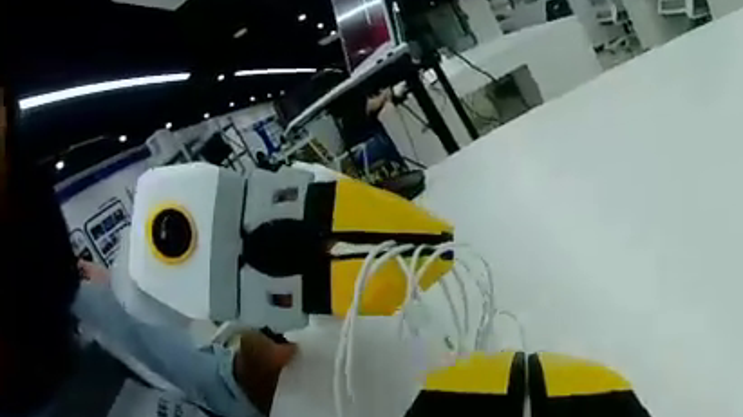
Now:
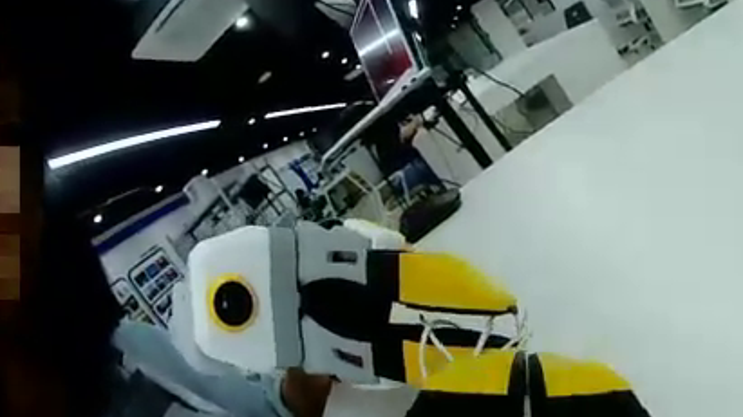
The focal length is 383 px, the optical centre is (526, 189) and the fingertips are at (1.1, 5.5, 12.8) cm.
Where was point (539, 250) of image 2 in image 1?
[505, 241]
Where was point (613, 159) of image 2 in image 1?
[586, 158]
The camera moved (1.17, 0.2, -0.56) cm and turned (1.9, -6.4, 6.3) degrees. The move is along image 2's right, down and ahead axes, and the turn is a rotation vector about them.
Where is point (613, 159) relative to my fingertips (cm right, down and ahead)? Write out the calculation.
Match in image 1: (586, 158)
Lens distortion: too large to triangulate
Depth ≈ 34.8 cm
Right of the camera ≈ 8.1 cm
Down from the camera ≈ -2.7 cm
Offset = (right, down, depth) - fingertips = (8.1, -2.7, 34.8) - (1.1, 5.5, 12.8) = (7.0, -8.2, 22.0) cm
Would closing now pinch that exact spot? no
